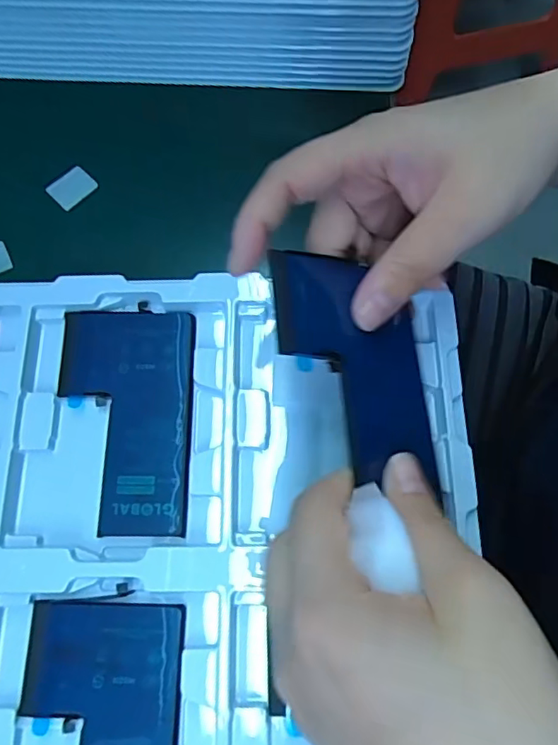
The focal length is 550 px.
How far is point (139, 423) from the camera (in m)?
0.262
